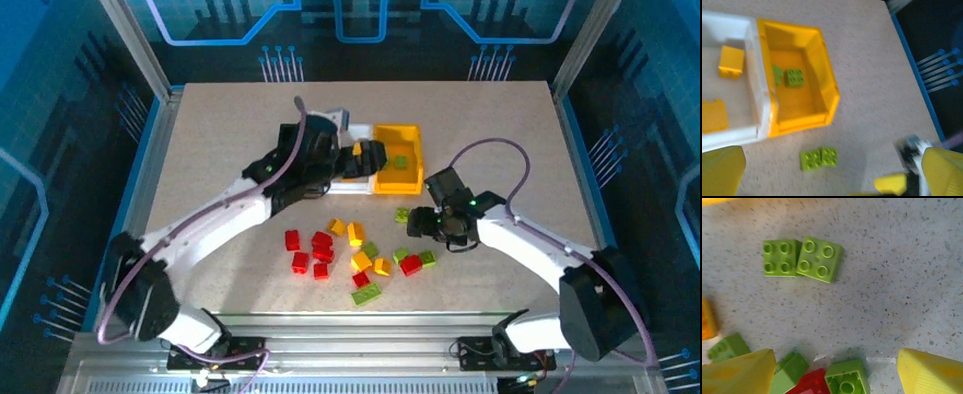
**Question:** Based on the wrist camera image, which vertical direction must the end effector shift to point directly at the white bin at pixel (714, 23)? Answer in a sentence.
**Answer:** Go up.

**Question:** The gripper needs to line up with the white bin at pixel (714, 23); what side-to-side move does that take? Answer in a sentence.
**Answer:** I'd say 16.8 cm left.

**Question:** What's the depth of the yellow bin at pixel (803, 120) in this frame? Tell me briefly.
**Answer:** Looks like 30.3 cm.

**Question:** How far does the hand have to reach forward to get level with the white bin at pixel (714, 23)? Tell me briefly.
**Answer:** 19.7 cm ahead.

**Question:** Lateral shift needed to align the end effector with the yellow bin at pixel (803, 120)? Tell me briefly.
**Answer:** Just about 4.9 cm left.

